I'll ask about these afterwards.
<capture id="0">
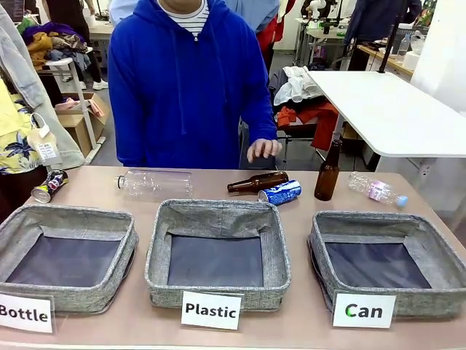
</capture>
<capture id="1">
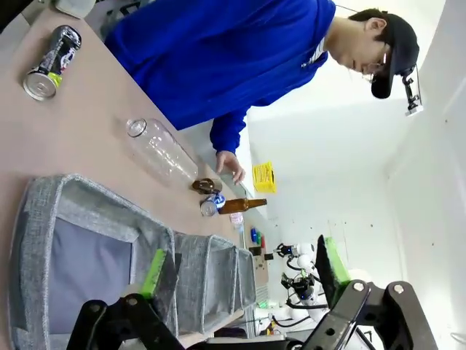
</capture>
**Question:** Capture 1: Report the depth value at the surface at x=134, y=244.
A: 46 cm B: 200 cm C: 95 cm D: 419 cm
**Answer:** A: 46 cm

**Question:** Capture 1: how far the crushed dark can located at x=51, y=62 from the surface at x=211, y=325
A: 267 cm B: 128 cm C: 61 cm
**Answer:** C: 61 cm

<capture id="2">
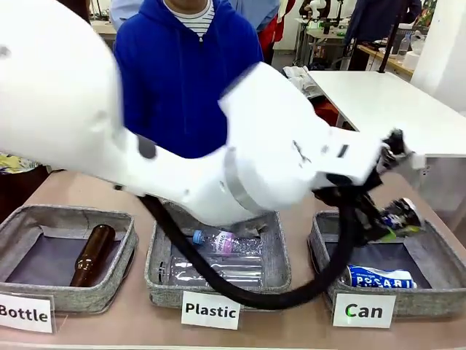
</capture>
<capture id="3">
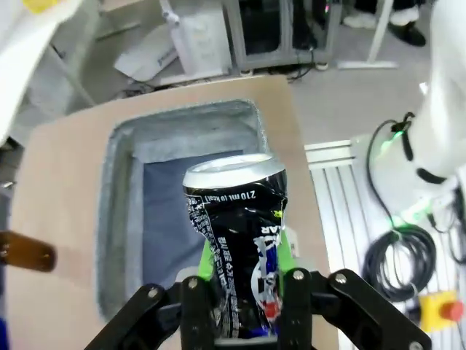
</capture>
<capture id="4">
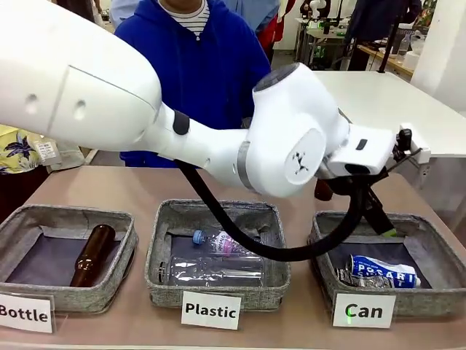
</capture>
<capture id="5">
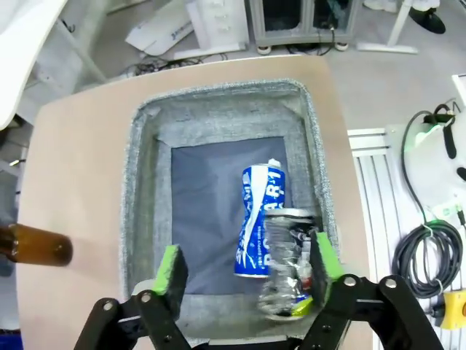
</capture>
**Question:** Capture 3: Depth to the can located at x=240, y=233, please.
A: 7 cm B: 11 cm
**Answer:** B: 11 cm

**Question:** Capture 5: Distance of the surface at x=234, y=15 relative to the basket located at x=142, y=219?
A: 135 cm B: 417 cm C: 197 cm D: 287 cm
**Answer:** A: 135 cm

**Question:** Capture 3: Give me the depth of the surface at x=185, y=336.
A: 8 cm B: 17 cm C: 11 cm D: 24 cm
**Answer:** A: 8 cm

